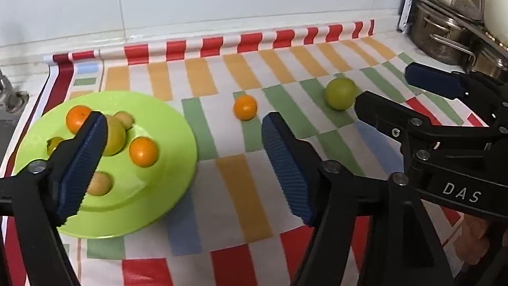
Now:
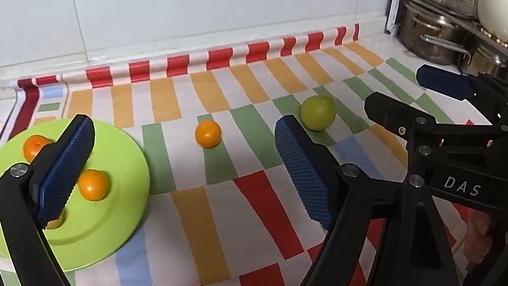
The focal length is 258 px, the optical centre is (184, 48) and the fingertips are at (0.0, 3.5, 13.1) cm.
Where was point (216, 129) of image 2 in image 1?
[252, 103]
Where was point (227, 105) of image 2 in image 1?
[258, 84]
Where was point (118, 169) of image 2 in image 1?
[164, 138]
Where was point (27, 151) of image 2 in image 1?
[71, 121]
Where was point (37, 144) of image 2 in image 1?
[83, 114]
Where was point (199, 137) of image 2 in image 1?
[237, 110]
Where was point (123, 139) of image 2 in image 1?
[164, 111]
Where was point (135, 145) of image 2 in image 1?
[178, 116]
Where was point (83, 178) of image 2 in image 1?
[133, 144]
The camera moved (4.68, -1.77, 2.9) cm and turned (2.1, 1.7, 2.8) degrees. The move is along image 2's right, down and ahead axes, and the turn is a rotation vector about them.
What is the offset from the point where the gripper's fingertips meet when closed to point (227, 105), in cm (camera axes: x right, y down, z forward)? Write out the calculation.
In image 1: (258, 84)
Lens distortion: too large to triangulate
Depth by eye ≈ 37.2 cm
Right of the camera ≈ 6.2 cm
Down from the camera ≈ 8.4 cm
Offset = (right, down, depth) - fingertips = (6.2, 8.4, 37.2) - (0.0, 3.5, 13.1) = (6.2, 4.9, 24.1) cm
Between the fingers? no
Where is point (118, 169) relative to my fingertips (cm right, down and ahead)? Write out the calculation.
In image 1: (164, 138)
Lens distortion: too large to triangulate
Depth by eye ≈ 26.5 cm
Right of the camera ≈ -7.6 cm
Down from the camera ≈ 13.9 cm
Offset = (right, down, depth) - fingertips = (-7.6, 13.9, 26.5) - (0.0, 3.5, 13.1) = (-7.6, 10.4, 13.4) cm
Between the fingers? no
